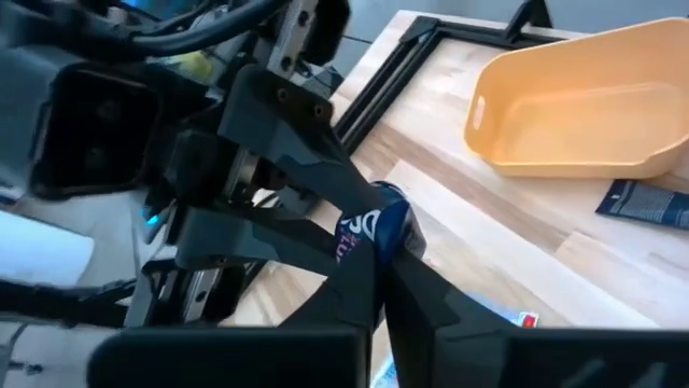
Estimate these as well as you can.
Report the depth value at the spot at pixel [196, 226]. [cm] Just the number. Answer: 14.6
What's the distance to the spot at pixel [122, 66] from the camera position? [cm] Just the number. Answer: 12.4
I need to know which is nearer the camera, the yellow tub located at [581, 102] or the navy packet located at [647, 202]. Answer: navy packet
